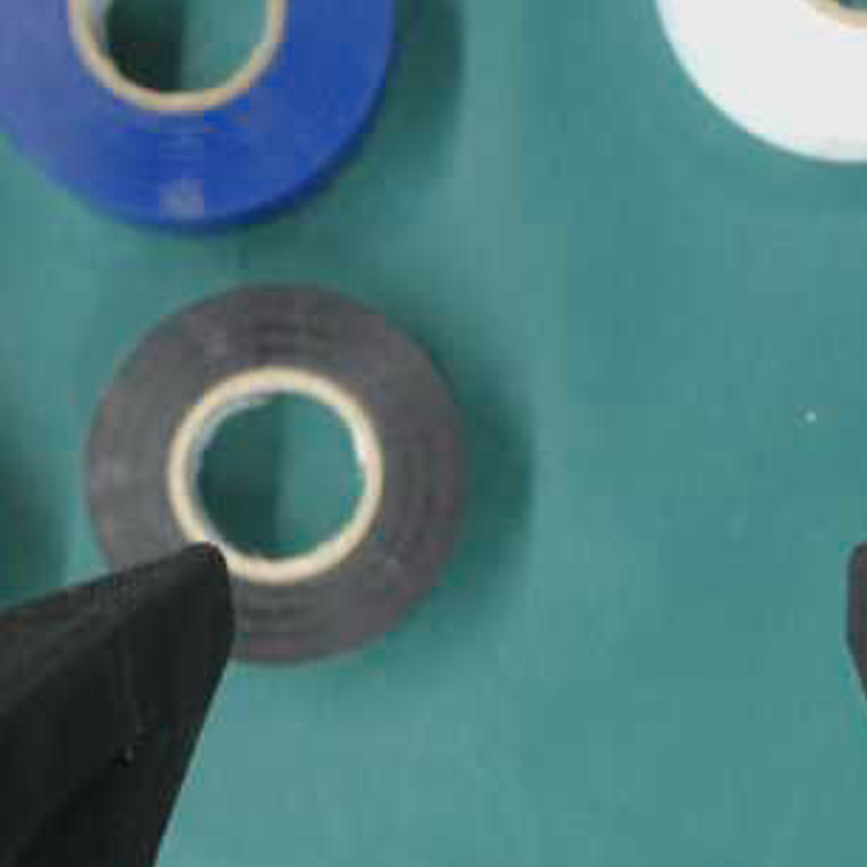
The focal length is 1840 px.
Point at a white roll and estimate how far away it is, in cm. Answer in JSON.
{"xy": [834, 83], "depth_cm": 32.0}
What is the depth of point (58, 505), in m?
0.333
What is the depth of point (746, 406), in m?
0.338
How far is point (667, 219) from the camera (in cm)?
33.7
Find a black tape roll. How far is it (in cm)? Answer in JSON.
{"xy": [247, 347], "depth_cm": 31.8}
